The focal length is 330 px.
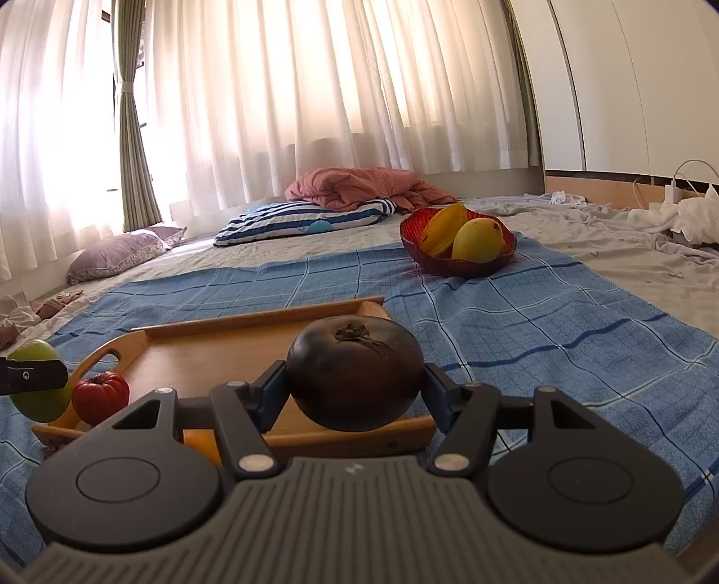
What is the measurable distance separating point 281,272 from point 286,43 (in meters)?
1.50

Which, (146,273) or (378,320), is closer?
(378,320)

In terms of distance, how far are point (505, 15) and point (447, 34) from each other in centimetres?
44.5

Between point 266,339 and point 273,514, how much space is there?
35.8 cm

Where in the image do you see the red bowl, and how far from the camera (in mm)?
[454,265], 516 mm

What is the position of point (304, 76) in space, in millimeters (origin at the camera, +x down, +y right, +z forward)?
(-1104, -270, 1508)

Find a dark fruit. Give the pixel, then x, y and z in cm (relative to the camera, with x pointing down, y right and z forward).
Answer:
(355,373), at (3.1, 0.0, 11.5)

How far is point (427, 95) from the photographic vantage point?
1.56 metres

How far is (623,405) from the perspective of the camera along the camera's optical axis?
0.558 ft

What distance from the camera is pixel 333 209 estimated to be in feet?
3.99

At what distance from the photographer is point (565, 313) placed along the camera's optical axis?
0.33 meters

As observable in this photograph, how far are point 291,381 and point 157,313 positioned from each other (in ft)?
1.69

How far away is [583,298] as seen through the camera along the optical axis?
1.149 feet

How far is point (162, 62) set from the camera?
1413 mm

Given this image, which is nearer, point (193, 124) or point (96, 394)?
point (96, 394)

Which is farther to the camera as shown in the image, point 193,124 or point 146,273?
point 193,124

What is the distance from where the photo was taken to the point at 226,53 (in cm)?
143.7

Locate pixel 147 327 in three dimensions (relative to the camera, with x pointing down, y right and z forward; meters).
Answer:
(0.061, -0.305, 0.422)

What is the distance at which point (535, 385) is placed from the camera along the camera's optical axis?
23.3cm
